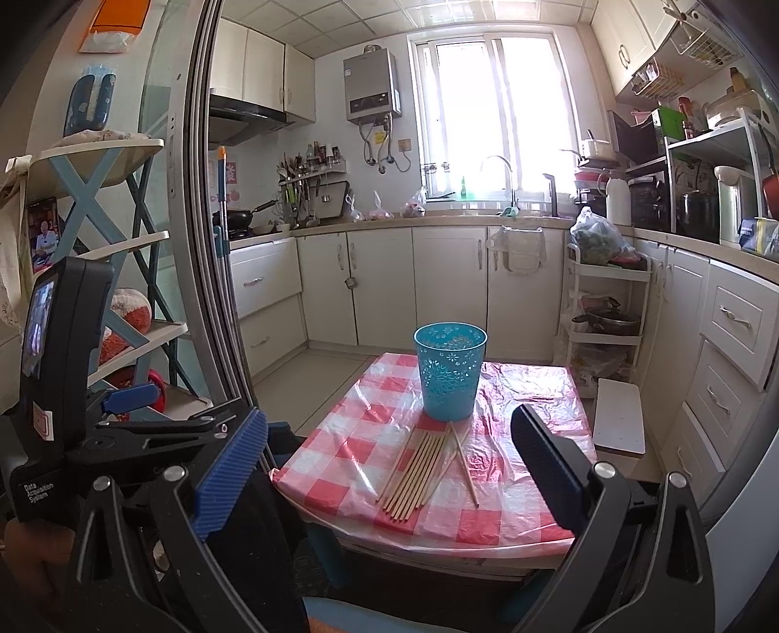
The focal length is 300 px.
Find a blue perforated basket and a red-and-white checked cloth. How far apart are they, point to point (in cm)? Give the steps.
Blue perforated basket: pixel (439, 359), depth ≈ 48.9 cm
Red-and-white checked cloth: pixel (334, 477), depth ≈ 41.5 cm
Offset in the image plane ≈ 24.6 cm
Depth offset = 48.9 − 41.5 = 7.4 cm
Distance = √(offset in the image plane² + depth offset²) = √(24.6² + 7.4²) = 25.7 cm
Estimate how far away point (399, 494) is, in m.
0.379
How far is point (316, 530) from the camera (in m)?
0.430
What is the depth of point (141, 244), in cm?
32.2
